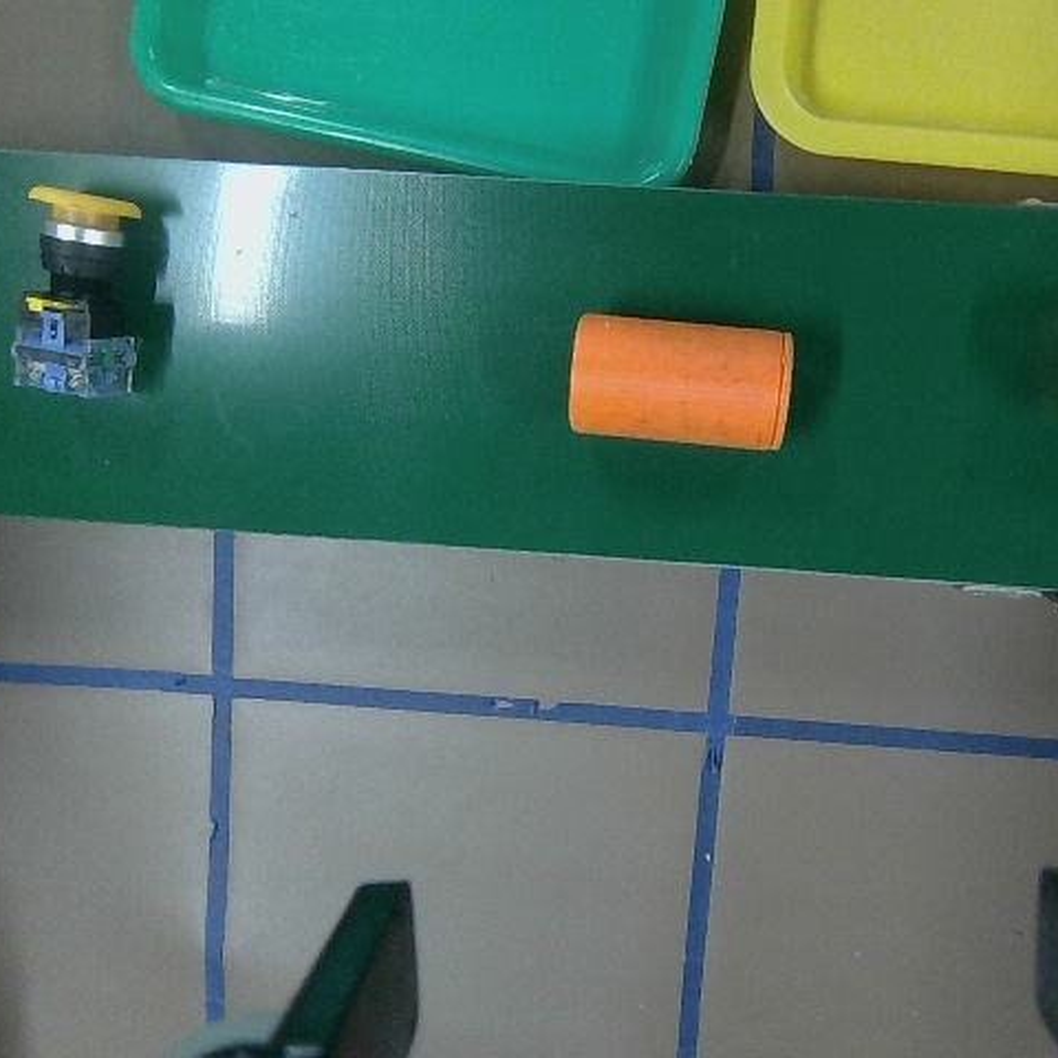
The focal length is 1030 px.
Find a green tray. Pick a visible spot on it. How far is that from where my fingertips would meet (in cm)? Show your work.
Where the fingertips would meet: at (719, 898), depth ≈ 16.0 cm
Green tray: at (358, 358), depth ≈ 41.5 cm
Forward = object depth − fingertip depth = 41.5 − 16.0 = 25.5 cm
Right of the fingertips ≈ -12.7 cm
Down from the fingertips ≈ -12.7 cm
Total distance = √(forward² + right² + down²) = √(25.5² + (-12.7)² + (-12.7)²) = 31.2 cm
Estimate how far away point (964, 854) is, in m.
0.504
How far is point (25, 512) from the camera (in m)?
0.425
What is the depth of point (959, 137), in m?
0.435
